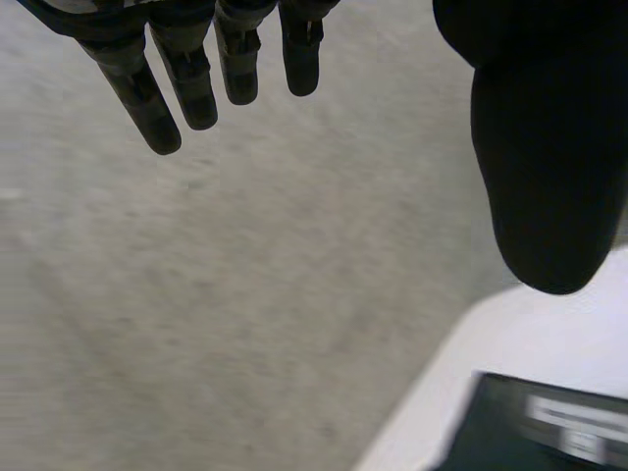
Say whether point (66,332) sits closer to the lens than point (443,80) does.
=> yes
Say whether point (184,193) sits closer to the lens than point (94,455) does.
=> no
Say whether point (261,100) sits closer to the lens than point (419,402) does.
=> no
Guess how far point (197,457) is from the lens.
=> About 552 millimetres from the camera.
